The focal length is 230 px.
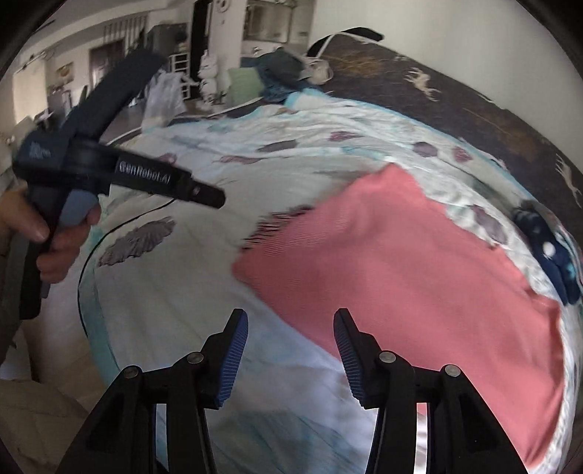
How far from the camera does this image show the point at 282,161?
0.454 meters

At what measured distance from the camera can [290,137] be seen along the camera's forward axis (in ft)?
2.148

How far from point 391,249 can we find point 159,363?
0.219 m

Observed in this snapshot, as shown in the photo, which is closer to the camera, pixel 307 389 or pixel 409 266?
pixel 307 389

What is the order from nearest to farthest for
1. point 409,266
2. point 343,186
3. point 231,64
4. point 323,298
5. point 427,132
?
1. point 323,298
2. point 409,266
3. point 343,186
4. point 427,132
5. point 231,64

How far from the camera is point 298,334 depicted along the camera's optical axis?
5.53 inches

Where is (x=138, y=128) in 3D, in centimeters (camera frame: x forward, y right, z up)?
(64.3, -56.4, 42.0)

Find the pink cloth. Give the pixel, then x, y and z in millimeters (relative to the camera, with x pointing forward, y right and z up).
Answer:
(401, 262), at (198, 104, -23)

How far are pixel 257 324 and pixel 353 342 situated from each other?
7.9cm

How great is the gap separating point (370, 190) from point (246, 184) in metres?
0.179

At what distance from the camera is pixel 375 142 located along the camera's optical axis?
556 mm

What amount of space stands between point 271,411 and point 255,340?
48 mm

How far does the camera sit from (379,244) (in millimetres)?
214

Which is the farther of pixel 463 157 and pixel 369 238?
pixel 463 157

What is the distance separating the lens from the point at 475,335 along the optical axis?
142mm

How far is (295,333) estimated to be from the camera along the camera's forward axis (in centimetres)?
14.1

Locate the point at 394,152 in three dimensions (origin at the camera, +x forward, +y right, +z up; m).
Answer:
(0.486, 0.246, 0.209)

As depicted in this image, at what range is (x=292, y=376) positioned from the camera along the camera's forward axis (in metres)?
0.119
